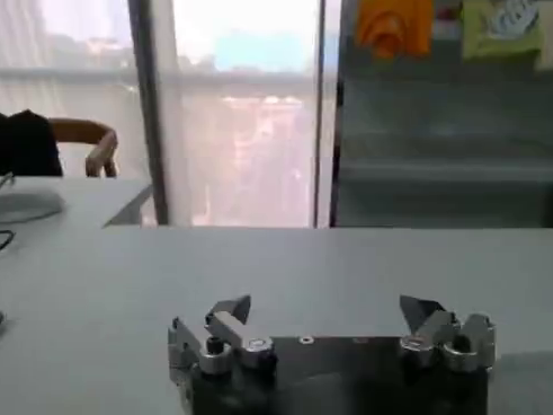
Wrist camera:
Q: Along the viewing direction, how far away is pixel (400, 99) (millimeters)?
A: 1305
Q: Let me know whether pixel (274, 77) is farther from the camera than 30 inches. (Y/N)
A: Y.
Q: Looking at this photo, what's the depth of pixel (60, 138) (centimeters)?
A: 152.1
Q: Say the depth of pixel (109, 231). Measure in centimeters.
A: 48.7
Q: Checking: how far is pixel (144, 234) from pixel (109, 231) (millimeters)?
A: 45
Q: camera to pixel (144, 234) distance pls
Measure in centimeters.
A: 48.2
